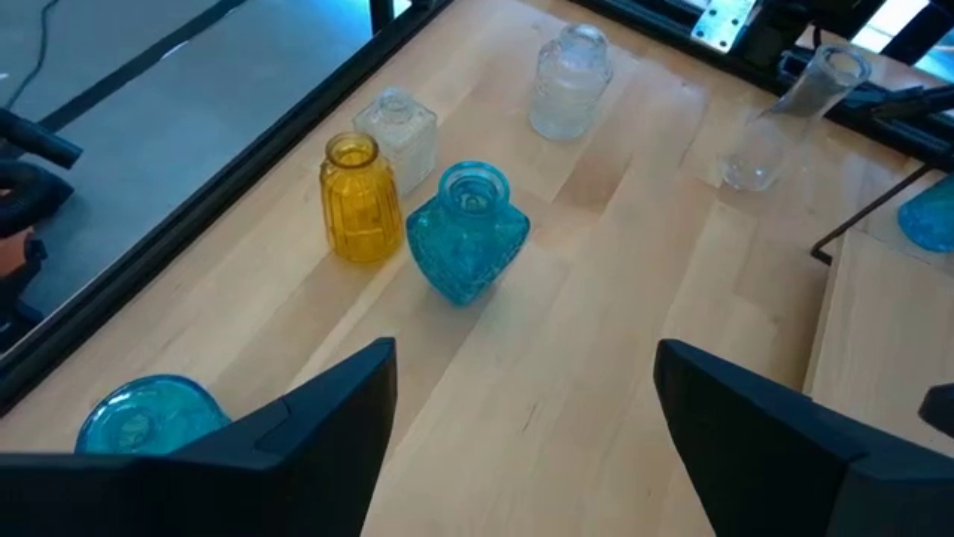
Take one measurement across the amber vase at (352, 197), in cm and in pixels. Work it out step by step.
Real span: about 5.3 cm
Endpoints: (324, 202), (395, 191)
Span in the image = sqrt((395 - 324)^2 + (202 - 191)^2) = 72 px
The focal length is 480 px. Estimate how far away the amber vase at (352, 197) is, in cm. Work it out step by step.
Distance from the camera = focal length * real span / span in the image = 480 * 5.3 / 72 = 35.3 cm
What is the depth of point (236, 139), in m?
1.587
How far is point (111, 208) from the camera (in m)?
1.409
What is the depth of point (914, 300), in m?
0.414
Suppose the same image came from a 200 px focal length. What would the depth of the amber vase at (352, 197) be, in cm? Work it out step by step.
Distance from the camera = focal length * real span / span in the image = 200 * 5.3 / 72 = 14.7 cm
